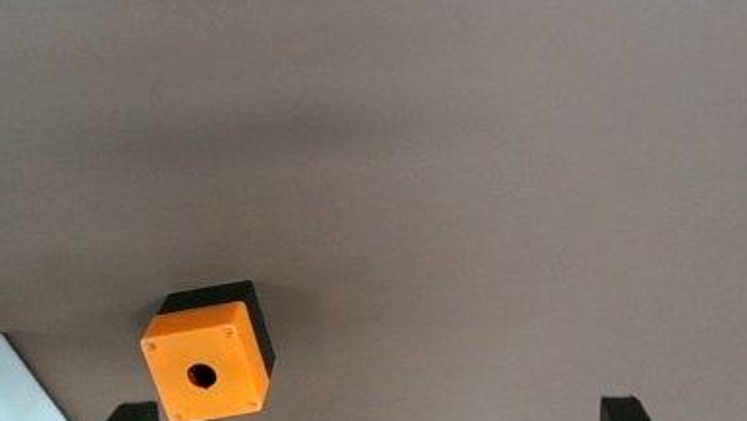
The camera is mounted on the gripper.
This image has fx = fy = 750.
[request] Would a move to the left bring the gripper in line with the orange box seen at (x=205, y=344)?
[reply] Yes.
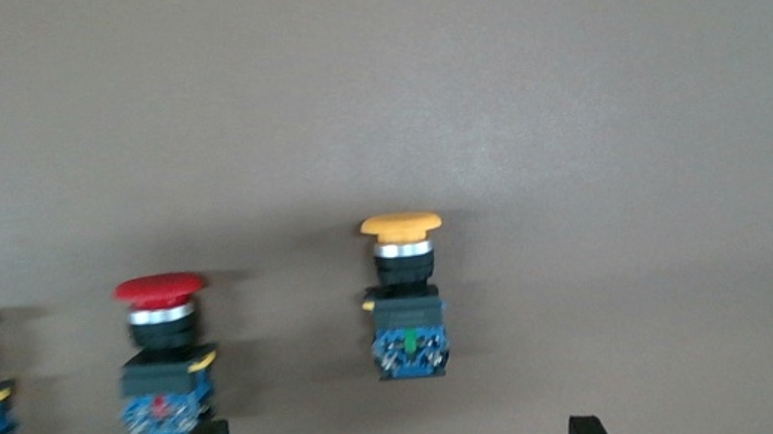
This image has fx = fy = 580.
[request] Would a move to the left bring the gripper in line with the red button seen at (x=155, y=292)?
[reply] Yes.
